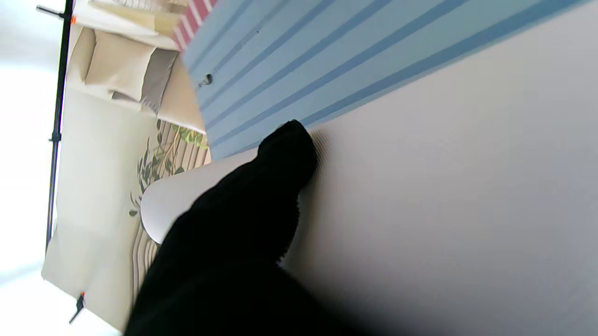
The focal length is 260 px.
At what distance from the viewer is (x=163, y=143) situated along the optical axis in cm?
75.2

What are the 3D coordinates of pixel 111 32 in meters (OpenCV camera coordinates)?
(-0.619, -0.439, 0.806)

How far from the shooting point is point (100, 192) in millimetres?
841

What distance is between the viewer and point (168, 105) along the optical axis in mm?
744

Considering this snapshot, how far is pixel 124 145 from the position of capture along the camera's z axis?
0.802m

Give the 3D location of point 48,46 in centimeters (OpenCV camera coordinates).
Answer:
(-87.2, -41.7, 85.0)

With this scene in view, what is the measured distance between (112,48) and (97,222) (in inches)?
22.62

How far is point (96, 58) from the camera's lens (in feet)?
2.704

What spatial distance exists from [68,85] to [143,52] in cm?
32.4

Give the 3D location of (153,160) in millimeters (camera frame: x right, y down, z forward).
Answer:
(-458, -27, 767)

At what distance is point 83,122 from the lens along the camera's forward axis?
0.851 m

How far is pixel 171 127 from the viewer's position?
2.428 feet

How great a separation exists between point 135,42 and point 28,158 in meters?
0.617

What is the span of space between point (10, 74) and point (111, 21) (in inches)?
16.79

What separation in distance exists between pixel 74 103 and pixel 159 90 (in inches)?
14.39

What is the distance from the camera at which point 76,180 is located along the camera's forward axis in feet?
2.862

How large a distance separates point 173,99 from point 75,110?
41.6cm

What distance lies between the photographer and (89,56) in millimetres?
829
